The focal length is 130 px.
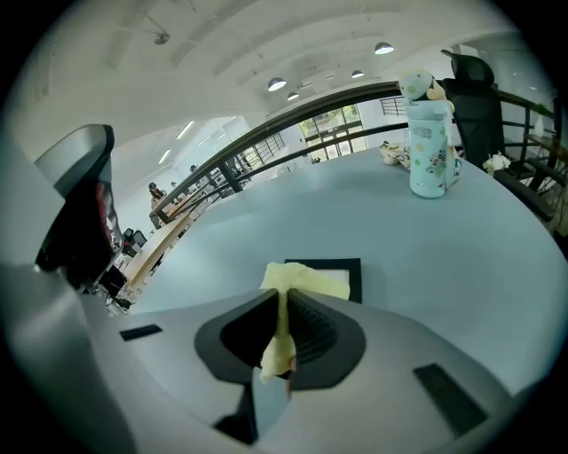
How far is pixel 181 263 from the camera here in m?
0.375

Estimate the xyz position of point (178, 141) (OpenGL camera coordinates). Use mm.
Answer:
(-4121, 3141, -3924)

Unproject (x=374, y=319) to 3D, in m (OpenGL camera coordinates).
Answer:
(0.047, -0.050, -0.050)

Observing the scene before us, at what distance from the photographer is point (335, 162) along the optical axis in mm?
476

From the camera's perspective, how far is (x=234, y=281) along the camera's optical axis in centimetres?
22.9

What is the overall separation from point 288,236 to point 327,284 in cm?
15.8

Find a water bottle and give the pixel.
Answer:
(429, 146)

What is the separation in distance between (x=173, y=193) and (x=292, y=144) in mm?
6237

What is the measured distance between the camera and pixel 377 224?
0.192 meters

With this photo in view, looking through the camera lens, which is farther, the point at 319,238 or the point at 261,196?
the point at 261,196

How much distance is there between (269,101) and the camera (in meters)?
4.908

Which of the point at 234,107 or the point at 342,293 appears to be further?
the point at 234,107

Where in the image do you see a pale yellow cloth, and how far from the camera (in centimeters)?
(297,280), 10.9 centimeters

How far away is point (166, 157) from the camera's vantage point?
4.252m

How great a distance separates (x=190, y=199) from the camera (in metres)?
2.035

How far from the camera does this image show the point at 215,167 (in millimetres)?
880

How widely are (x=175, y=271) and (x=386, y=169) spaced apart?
713 millimetres

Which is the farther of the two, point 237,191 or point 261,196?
point 237,191

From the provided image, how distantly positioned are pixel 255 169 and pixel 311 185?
617 millimetres
